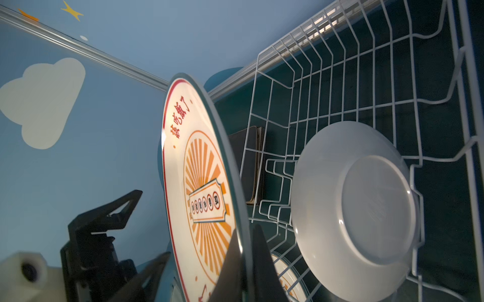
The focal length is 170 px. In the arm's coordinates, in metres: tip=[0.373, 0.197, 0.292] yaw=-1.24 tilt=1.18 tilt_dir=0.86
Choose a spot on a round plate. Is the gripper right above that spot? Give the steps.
Round plate: pixel (200, 172)
Going straight down, the gripper lands at: (349, 235)
Offset right in the picture ≈ -0.059 m
Offset up in the picture ≈ 0.049 m
Picture right, in the arm's axes = (cos(yaw), sin(yaw)) = (cos(-1.24), sin(-1.24)) = (0.325, -0.946)
Picture up, in the arm's axes = (-sin(yaw), cos(yaw)) = (0.946, 0.325)
Move = offset right × picture right + offset up × picture up = -0.059 × (0.325, -0.946) + 0.049 × (0.946, 0.325) = (0.027, 0.072) m
Goal = tip + move = (0.373, 0.197) + (0.027, 0.072) = (0.400, 0.269) m
Distance to move = √(0.027² + 0.072²) = 0.077 m
Lined up (within 0.02 m)? 0.077 ≥ 0.02, so no
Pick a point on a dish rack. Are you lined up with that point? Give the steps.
Dish rack: pixel (387, 72)
Going straight down, the gripper lands at: (349, 235)
Offset right in the picture ≈ 0.075 m
Offset up in the picture ≈ 0.237 m
Picture right, in the arm's axes = (cos(yaw), sin(yaw)) = (cos(-1.24), sin(-1.24)) = (0.325, -0.946)
Picture up, in the arm's axes = (-sin(yaw), cos(yaw)) = (0.946, 0.325)
Move = offset right × picture right + offset up × picture up = 0.075 × (0.325, -0.946) + 0.237 × (0.946, 0.325) = (0.249, 0.006) m
Goal = tip + move = (0.373, 0.197) + (0.249, 0.006) = (0.622, 0.203) m
Distance to move = √(0.249² + 0.006²) = 0.249 m
Lined up (within 0.02 m)? 0.249 ≥ 0.02, so no
